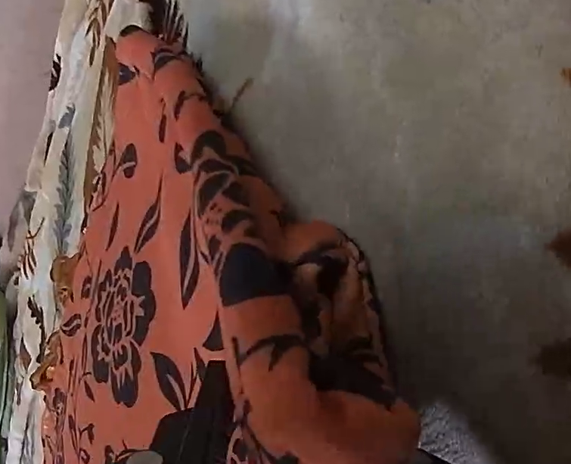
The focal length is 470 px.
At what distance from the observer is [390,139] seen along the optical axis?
111 millimetres

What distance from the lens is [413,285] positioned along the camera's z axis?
10.2 cm

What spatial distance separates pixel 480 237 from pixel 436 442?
0.150ft

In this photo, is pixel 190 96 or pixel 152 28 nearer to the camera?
pixel 190 96

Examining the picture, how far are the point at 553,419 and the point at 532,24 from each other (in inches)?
3.11

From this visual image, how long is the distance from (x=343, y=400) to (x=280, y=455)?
1.3cm

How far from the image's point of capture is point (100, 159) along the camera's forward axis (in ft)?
1.153

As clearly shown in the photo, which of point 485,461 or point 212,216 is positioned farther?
point 212,216

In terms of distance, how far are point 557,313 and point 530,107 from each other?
0.132 ft

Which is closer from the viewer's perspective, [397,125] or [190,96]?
[397,125]

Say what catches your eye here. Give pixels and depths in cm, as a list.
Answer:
- blanket (491, 170): 8.8 cm

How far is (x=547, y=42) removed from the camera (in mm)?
78

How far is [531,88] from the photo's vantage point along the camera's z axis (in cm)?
8.1

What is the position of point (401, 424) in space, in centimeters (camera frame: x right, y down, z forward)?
(1.8, 2.9, 6.4)

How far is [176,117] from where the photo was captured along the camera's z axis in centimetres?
16.2

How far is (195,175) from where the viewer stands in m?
0.136

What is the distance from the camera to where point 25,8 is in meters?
0.479

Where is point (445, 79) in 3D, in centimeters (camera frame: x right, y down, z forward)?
(3.7, -3.5, 9.9)
